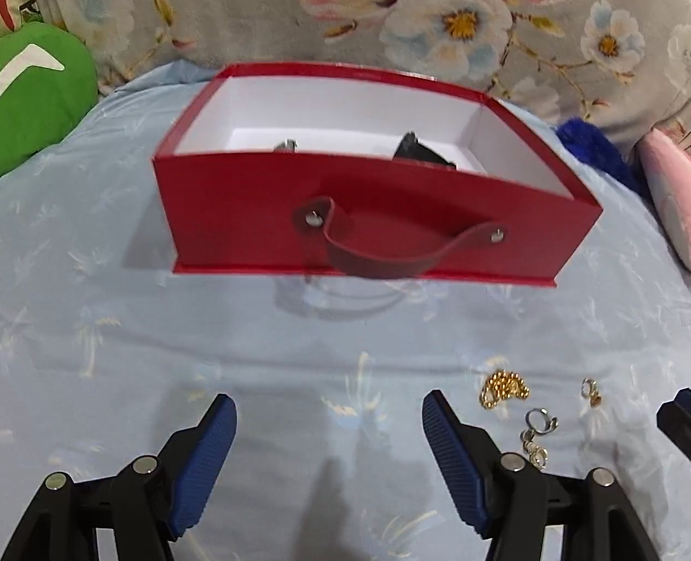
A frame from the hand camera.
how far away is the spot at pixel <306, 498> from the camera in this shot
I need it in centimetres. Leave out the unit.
14.0
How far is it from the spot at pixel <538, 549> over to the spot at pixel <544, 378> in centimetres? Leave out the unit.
19.6
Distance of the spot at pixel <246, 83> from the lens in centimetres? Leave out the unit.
33.4
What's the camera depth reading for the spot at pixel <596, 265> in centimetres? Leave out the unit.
31.5
